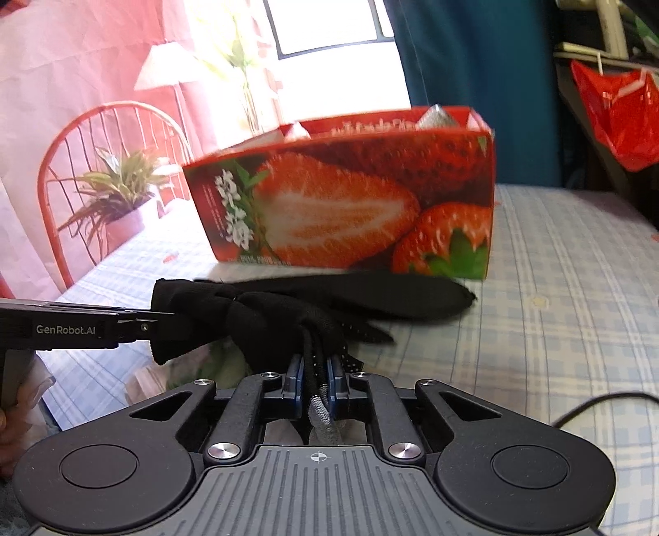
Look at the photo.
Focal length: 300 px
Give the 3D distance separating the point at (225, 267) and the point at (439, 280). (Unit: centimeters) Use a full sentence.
The direct distance between the point at (225, 267) and the point at (439, 280) works out to 24.2 cm.
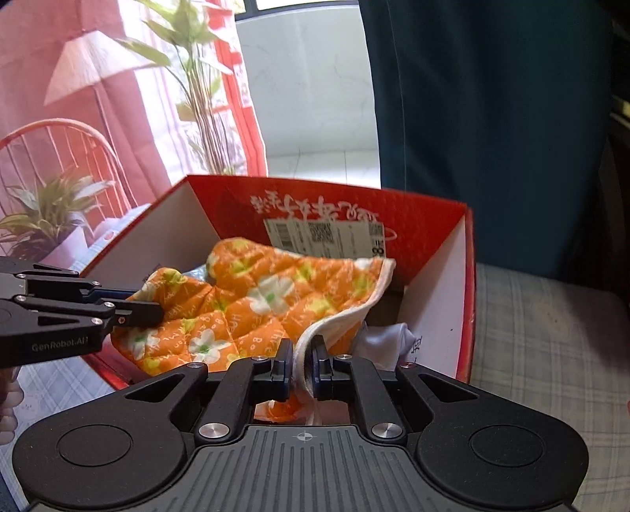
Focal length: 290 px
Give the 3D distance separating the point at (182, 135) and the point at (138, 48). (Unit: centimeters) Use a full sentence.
The direct distance between the point at (182, 135) and the point at (138, 48) works out to 27.6 cm.
